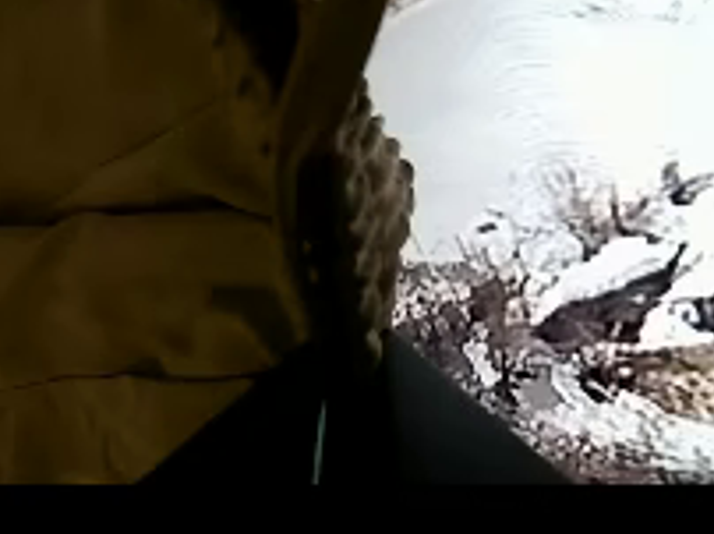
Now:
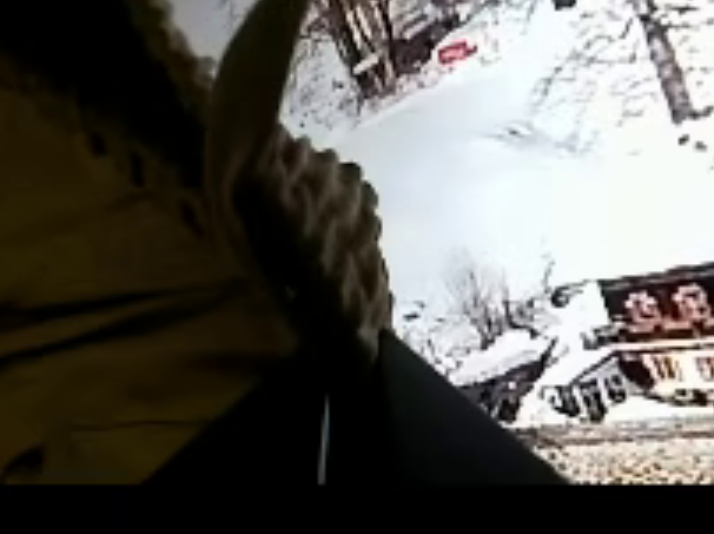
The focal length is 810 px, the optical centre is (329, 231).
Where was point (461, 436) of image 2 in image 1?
on the gripper
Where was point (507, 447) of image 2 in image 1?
on the gripper
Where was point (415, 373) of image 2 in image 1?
on the gripper
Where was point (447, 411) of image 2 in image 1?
on the gripper
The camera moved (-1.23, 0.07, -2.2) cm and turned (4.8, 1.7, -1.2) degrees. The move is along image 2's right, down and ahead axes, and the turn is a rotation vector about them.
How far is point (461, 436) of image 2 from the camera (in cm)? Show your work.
In image 1: it moves with the camera, so can't triangulate
Depth ≈ 13.5 cm
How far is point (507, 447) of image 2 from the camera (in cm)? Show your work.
In image 1: it moves with the camera, so can't triangulate
Depth ≈ 13.2 cm
